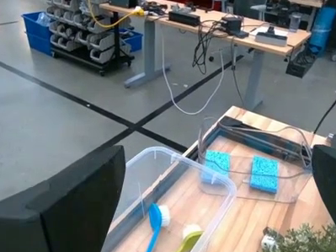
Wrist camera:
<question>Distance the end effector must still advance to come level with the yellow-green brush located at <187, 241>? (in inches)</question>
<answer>11.1 inches or so.</answer>
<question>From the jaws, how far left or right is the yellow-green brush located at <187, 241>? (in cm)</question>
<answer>From here, 2.8 centimeters left.</answer>
